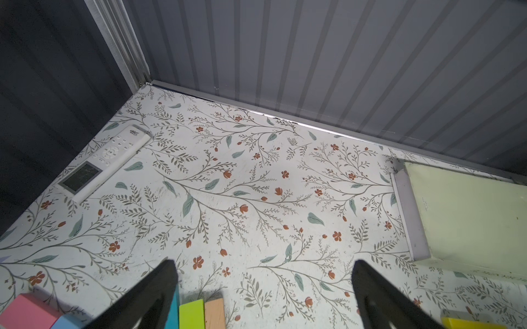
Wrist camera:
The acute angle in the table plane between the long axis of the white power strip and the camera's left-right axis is 63°.
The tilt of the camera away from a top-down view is 34°.
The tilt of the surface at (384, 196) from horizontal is 0°.
